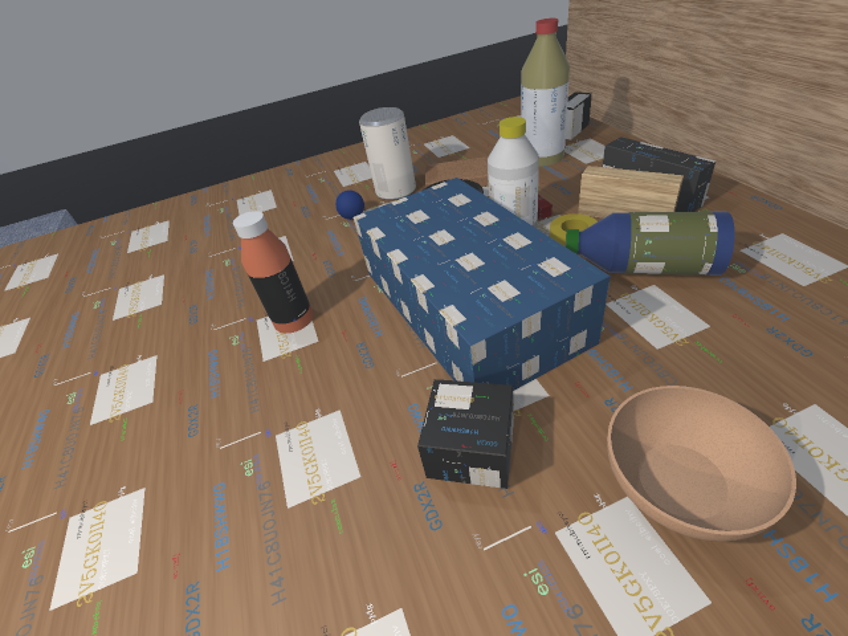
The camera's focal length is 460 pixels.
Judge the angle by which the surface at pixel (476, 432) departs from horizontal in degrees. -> 0 deg
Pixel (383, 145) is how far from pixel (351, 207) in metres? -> 0.100 metres
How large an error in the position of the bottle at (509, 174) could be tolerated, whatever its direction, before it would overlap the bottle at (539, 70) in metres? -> 0.153 metres
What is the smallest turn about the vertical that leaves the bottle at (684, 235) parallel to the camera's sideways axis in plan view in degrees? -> 13 deg
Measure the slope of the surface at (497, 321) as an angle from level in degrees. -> 0 deg
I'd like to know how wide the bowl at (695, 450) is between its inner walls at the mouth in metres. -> 0.107 metres
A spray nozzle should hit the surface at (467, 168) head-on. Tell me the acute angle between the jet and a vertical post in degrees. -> 0 deg
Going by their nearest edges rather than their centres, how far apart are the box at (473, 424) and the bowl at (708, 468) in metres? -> 0.069 metres
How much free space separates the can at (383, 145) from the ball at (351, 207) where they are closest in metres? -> 0.038 metres
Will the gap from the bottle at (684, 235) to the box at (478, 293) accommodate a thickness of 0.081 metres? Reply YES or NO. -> NO
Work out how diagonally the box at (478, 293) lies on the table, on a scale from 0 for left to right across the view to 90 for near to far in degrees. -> 62 deg
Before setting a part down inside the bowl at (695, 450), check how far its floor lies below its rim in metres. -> 0.040 metres
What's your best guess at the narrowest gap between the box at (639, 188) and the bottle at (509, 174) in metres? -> 0.058 metres
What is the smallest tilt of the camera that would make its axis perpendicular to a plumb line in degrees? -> 42 deg
